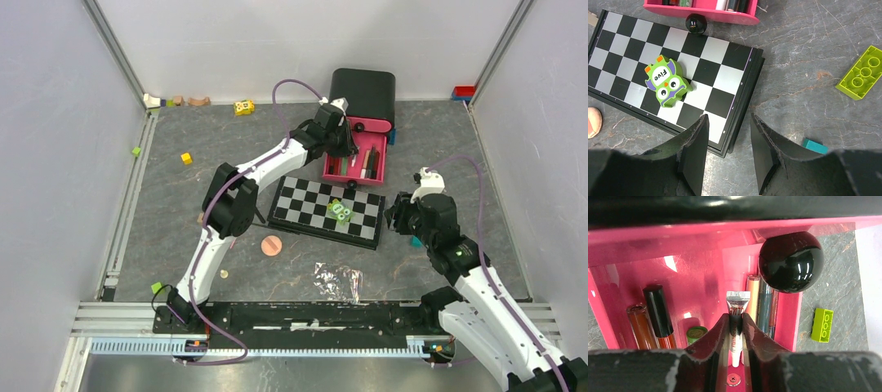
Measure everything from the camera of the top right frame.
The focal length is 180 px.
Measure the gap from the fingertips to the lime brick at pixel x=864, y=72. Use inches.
7.8 inches
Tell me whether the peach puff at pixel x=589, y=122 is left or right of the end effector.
left
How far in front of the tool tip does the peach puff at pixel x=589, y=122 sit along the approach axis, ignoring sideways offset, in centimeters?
9.7 centimeters
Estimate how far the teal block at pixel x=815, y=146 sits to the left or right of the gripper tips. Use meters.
0.108 meters to the right
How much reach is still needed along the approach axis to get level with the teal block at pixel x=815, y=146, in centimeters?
1.3 centimeters
